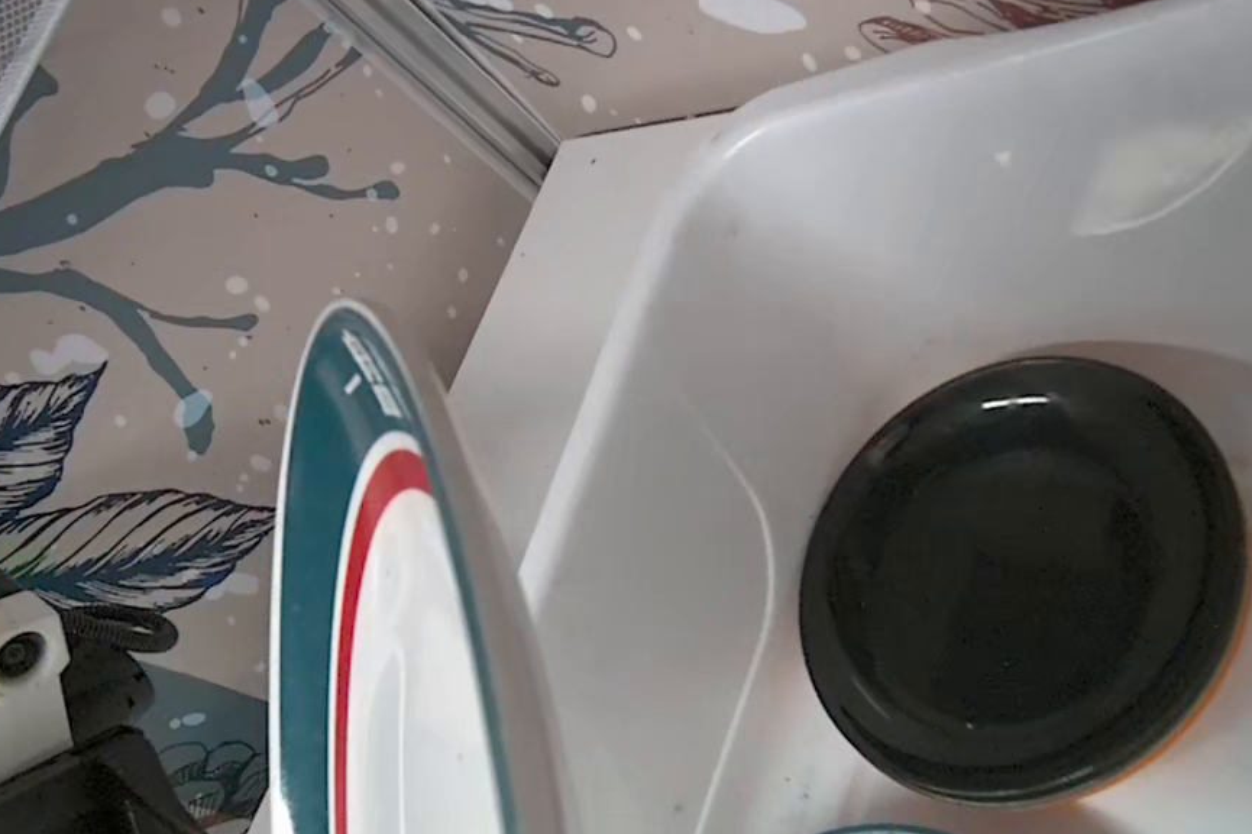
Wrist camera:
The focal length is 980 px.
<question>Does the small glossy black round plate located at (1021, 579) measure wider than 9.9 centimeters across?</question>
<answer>Yes</answer>
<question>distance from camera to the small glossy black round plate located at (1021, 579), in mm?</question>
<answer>340</answer>
